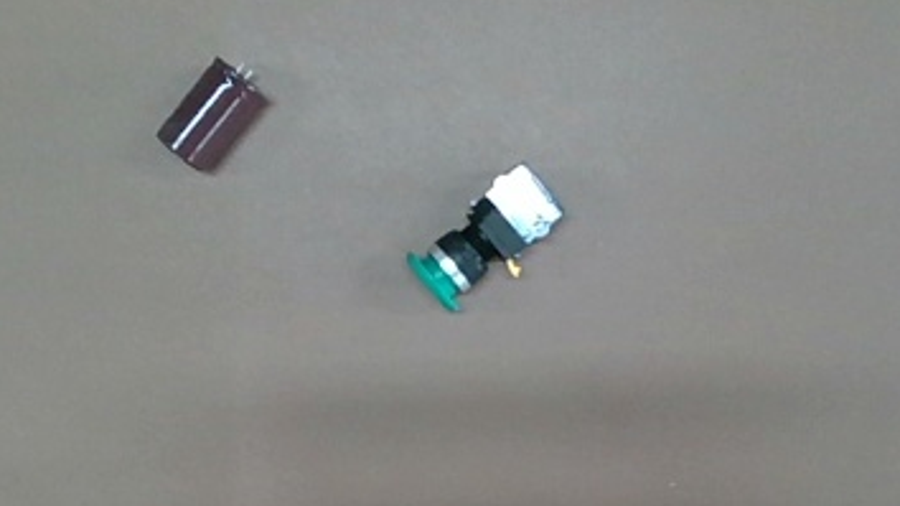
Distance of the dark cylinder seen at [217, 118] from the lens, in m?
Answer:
0.492
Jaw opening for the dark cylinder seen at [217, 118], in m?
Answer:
0.033
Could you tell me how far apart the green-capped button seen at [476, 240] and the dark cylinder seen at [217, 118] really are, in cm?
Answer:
14.4
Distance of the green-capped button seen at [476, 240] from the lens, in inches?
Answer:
19.6
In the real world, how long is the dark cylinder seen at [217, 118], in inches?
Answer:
2.1
